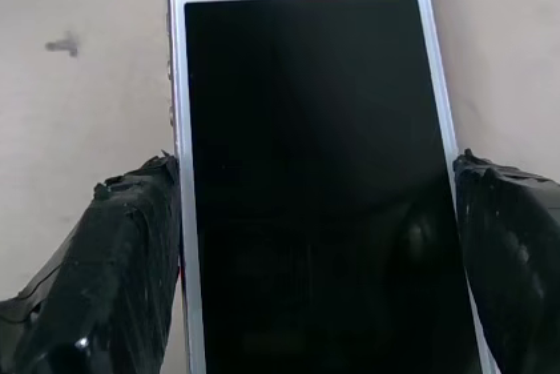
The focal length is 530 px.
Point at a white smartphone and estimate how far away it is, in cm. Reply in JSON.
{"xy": [334, 337], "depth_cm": 9.0}
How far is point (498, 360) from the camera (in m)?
0.078
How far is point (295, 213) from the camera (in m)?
0.096
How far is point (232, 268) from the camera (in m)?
0.093
